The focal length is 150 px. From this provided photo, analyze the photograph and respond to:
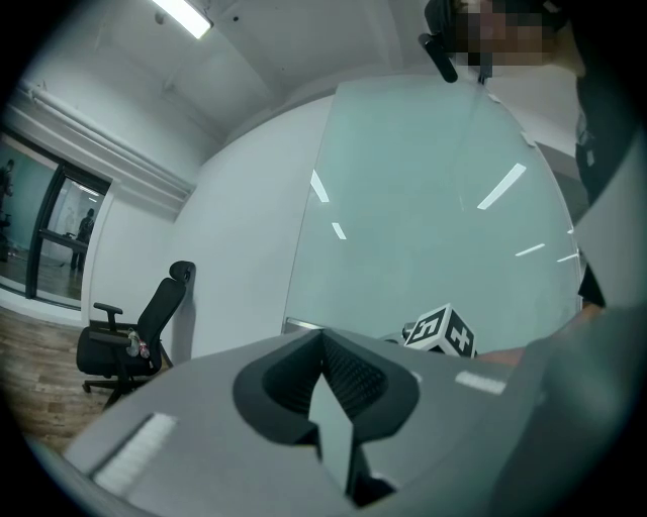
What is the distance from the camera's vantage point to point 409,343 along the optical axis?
0.151 metres

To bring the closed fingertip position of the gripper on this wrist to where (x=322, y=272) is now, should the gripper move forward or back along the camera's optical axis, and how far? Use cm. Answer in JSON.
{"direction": "forward", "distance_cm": 27.0}

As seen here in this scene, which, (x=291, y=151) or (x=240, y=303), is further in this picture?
(x=291, y=151)

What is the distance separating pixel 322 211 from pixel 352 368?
40.3cm

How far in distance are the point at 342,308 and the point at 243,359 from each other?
0.981 ft

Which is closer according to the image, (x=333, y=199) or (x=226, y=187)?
(x=333, y=199)

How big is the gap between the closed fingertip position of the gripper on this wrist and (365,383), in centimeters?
5.1

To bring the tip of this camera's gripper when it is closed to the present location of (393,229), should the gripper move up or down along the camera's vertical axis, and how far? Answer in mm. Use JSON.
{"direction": "up", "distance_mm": 116}

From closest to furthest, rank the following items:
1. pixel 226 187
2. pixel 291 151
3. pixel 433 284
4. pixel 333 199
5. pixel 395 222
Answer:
1. pixel 433 284
2. pixel 395 222
3. pixel 333 199
4. pixel 291 151
5. pixel 226 187

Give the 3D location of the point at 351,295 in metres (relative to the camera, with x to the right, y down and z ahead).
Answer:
(0.067, 0.089, 0.339)

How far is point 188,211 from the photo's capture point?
1.392 meters

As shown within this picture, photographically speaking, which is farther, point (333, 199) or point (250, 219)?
point (250, 219)

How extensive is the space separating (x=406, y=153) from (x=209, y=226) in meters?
1.244

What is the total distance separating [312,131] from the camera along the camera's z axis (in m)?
0.742

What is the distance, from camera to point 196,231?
108.7 cm

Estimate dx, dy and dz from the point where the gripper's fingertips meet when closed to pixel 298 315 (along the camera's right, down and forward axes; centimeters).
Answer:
(-6.8, 10.0, 26.6)

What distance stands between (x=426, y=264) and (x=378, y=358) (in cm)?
29.9

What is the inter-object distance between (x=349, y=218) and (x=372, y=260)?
0.127m

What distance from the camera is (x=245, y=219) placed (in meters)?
0.768

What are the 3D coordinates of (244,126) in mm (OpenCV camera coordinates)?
(-1192, -1993, 1754)

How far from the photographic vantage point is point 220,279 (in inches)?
29.22

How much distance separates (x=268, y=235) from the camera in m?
0.649

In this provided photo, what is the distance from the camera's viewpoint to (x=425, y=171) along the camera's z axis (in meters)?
0.330

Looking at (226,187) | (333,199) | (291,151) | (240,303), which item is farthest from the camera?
(226,187)

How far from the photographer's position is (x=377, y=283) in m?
0.321

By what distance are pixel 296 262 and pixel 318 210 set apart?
163 millimetres

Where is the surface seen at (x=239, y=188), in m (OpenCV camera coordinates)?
(-0.565, -0.466, 0.913)
